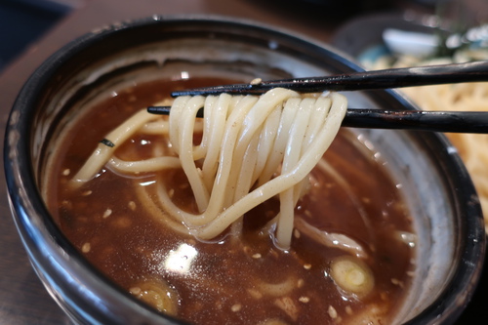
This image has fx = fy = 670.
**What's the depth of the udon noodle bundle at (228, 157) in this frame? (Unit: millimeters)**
197

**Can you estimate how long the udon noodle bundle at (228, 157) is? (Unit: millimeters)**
80

